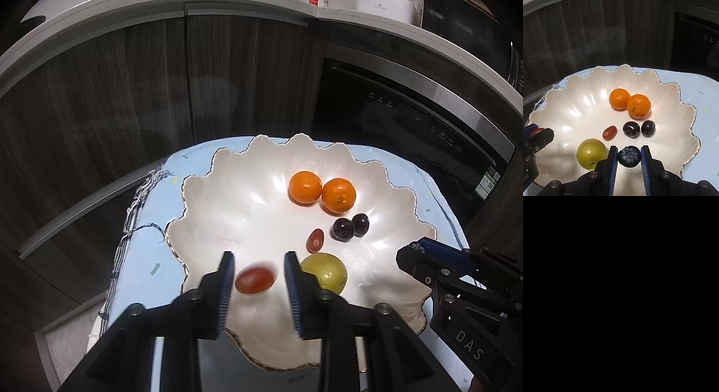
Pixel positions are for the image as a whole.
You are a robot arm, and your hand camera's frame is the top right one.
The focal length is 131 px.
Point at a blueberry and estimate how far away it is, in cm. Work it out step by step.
Pixel: (629, 157)
Edges: (620, 164), (639, 150)
Size in pixels = sqrt((639 - 620)^2 + (164 - 150)^2) = 24 px
Actual size ≈ 2.1 cm
Distance = focal length * actual size / size in pixels = 131 * 2.1 / 24 = 11.5 cm
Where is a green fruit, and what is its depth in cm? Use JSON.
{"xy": [591, 154], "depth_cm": 16.8}
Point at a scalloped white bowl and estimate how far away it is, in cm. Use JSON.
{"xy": [559, 104], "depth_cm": 25.0}
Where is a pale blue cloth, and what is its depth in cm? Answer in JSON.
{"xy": [718, 121], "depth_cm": 24.3}
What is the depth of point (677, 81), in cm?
34.0
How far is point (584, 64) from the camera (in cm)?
47.9
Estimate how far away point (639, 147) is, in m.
0.218
